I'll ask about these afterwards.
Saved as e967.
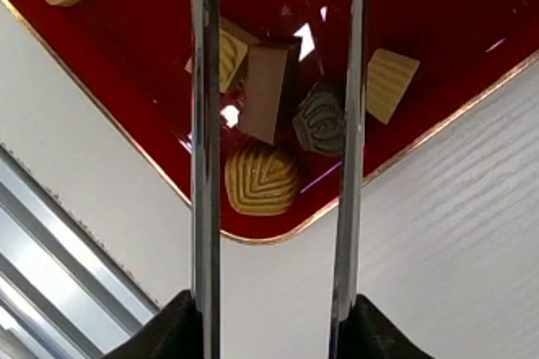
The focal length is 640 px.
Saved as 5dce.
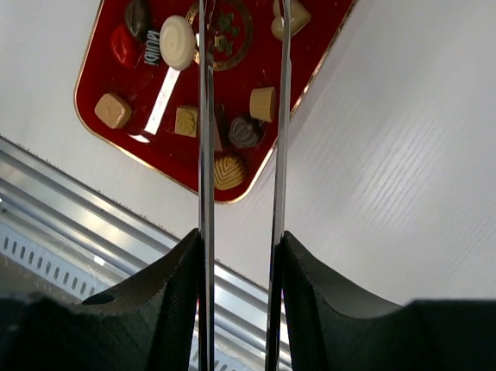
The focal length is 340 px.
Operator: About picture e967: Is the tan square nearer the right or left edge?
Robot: right
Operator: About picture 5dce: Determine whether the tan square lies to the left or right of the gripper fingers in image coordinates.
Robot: left
